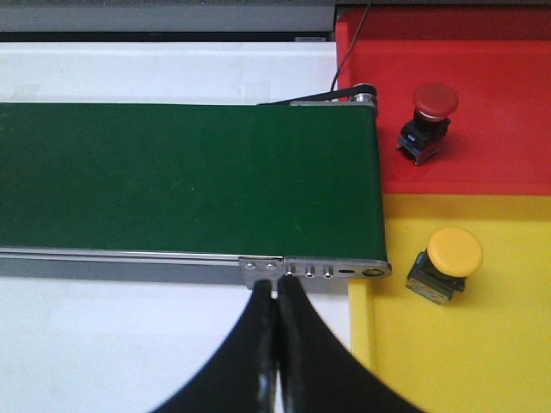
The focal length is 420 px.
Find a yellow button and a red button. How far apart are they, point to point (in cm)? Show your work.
Yellow button: at (454, 249), depth: about 30.3 cm
Red button: at (435, 99), depth: about 37.1 cm
Offset across the image: about 12.3 cm
Depth offset = 37.1 - 30.3 = 6.8 cm
Straight-line distance = sqrt(offset across the image^2 + depth offset^2) = sqrt(12.3^2 + 6.8^2) = 14.1 cm
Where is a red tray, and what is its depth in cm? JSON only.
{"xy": [488, 52], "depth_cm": 50.4}
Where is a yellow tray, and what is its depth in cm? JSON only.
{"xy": [473, 353], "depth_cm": 33.8}
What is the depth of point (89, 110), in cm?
39.6
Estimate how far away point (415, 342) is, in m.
0.34
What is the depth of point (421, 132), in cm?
39.9
